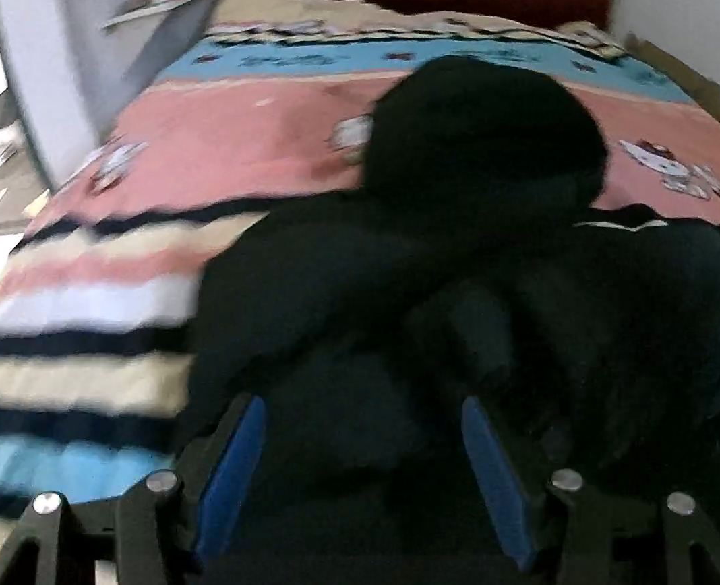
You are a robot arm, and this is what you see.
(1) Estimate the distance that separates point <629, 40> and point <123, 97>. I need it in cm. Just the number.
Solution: 184.2
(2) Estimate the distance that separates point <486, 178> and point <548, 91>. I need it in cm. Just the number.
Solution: 19.0
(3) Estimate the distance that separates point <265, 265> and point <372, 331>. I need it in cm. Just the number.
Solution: 8.0
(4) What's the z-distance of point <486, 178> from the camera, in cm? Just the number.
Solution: 39.8
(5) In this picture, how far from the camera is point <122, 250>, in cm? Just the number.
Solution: 39.2
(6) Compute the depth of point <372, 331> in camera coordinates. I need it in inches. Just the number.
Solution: 9.7
